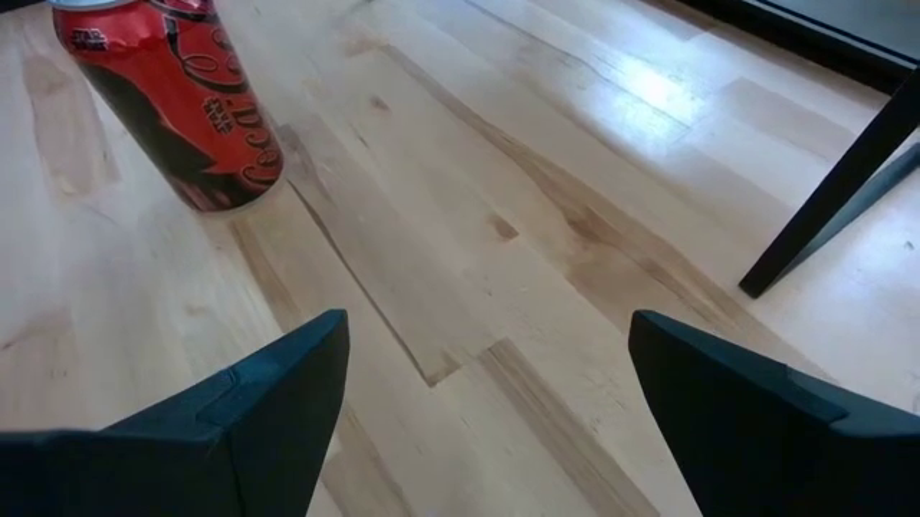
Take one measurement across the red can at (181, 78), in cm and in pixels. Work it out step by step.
Actual span ≈ 6.4 cm
Endpoints: (122, 122), (230, 43)
Span in pixels = √((230 - 122)² + (122 - 43)²) = 134 px
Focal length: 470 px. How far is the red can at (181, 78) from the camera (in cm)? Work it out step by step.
Distance = focal length · actual span / span in pixels = 470 · 6.4 / 134 = 22.4 cm
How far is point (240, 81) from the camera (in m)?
0.238
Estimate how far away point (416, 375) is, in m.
0.214
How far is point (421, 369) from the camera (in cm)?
21.6
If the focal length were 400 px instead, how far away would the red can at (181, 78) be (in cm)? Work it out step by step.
Distance = focal length · actual span / span in pixels = 400 · 6.4 / 134 = 19.1 cm
